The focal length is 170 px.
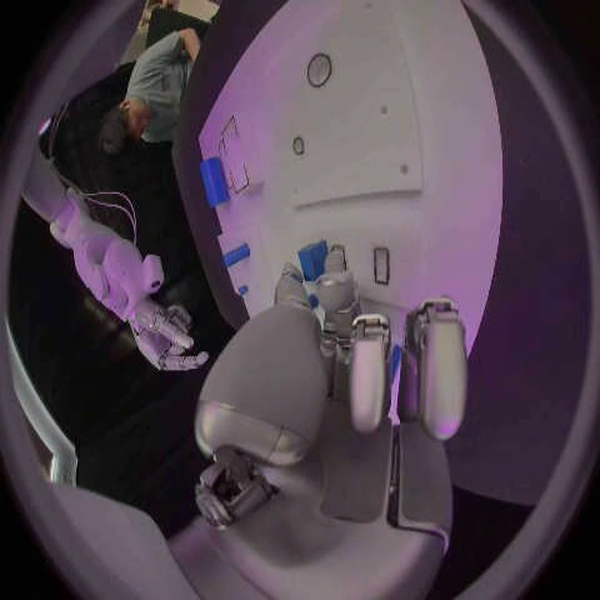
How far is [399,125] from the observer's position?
0.226 ft

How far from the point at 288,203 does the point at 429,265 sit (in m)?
0.133

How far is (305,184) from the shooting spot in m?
0.130

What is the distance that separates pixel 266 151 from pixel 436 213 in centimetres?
15.5

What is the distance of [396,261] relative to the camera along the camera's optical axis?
0.354ft

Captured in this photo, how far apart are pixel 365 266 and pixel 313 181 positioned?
0.069 metres

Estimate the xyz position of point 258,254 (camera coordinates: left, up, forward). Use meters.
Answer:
(0.063, 0.051, 0.228)

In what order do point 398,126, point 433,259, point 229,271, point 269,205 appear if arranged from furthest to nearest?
point 229,271 → point 269,205 → point 433,259 → point 398,126

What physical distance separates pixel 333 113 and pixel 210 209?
30.2cm

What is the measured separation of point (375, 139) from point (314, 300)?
0.140m

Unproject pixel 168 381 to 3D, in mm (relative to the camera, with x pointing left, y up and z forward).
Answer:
(931, -452, 890)

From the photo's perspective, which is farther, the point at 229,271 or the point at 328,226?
the point at 229,271

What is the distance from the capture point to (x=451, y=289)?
9.0 cm

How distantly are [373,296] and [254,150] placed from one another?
0.551ft

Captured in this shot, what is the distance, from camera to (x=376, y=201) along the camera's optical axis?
0.105 metres

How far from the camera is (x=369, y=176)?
0.311 feet

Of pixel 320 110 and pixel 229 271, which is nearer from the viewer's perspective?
pixel 320 110

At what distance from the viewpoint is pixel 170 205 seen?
55.2 cm

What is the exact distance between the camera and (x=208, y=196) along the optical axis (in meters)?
0.217

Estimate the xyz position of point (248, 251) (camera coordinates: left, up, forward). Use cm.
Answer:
(7.8, 5.4, 22.8)

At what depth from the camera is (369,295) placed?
0.439 feet

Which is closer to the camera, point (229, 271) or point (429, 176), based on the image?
point (429, 176)

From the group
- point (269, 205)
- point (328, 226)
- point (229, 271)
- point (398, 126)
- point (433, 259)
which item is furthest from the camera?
point (229, 271)
